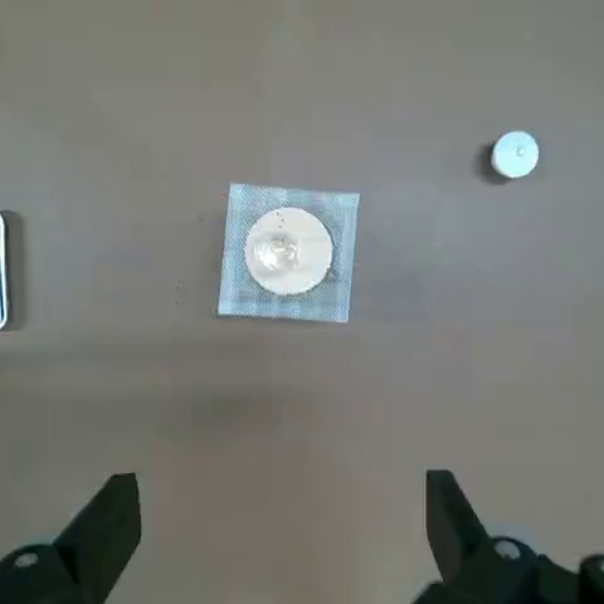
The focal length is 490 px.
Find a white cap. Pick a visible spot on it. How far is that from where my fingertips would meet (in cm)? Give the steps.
Where the fingertips would meet: pixel (287, 474), depth ≈ 15.6 cm
White cap: pixel (515, 157), depth ≈ 54.9 cm
Ahead = object depth − fingertip depth = 54.9 − 15.6 = 39.3 cm
Right of the fingertips ≈ 23.7 cm
Down from the fingertips ≈ -22.0 cm
Total distance = √(ahead² + right² + down²) = √(39.3² + 23.7² + (-22.0)²) = 50.9 cm
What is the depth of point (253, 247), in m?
0.46
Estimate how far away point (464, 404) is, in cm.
60.6
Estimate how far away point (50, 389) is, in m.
0.61
